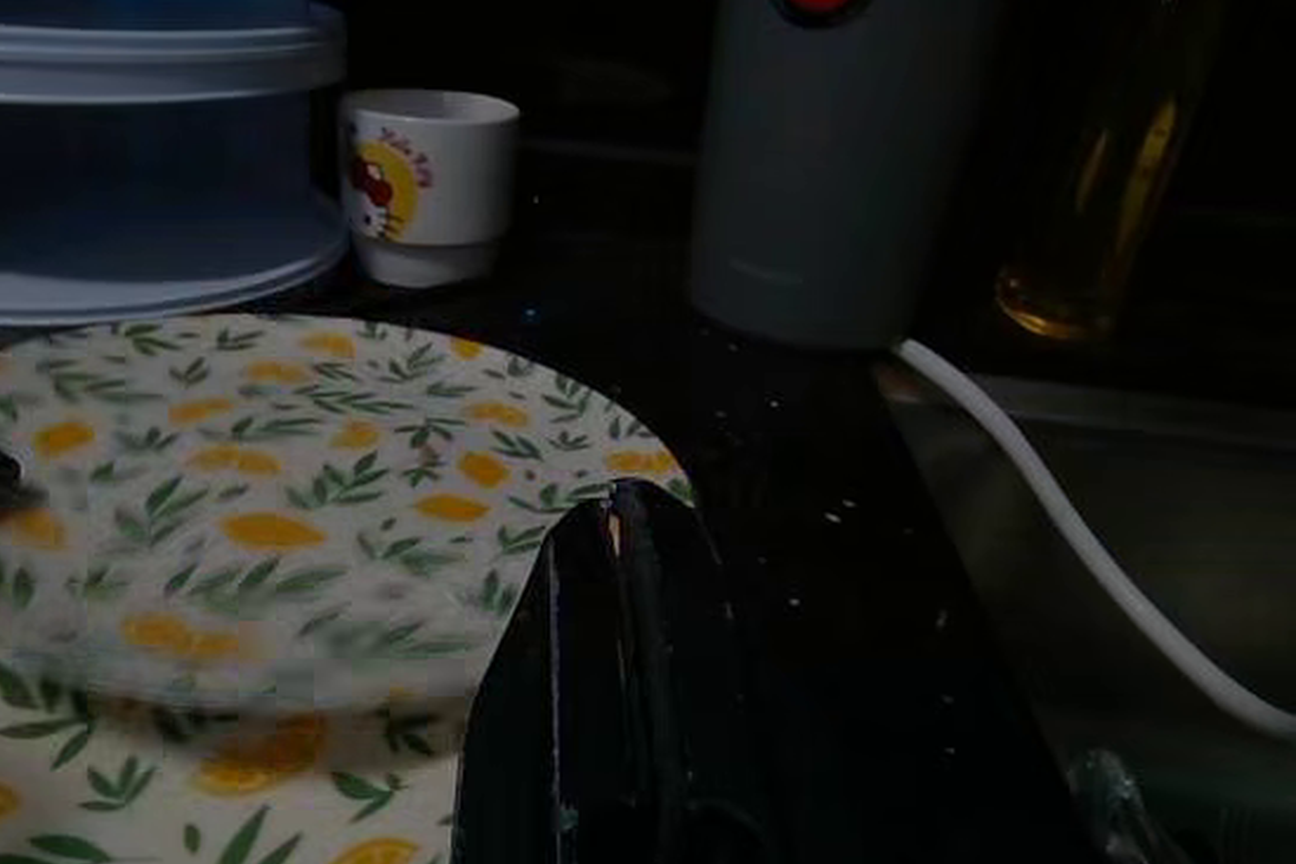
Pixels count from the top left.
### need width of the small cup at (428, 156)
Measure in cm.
about 7.7cm

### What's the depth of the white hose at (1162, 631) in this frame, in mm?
about 393mm

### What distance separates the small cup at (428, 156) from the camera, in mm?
about 423mm

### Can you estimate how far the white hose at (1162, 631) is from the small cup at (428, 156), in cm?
about 36.7cm

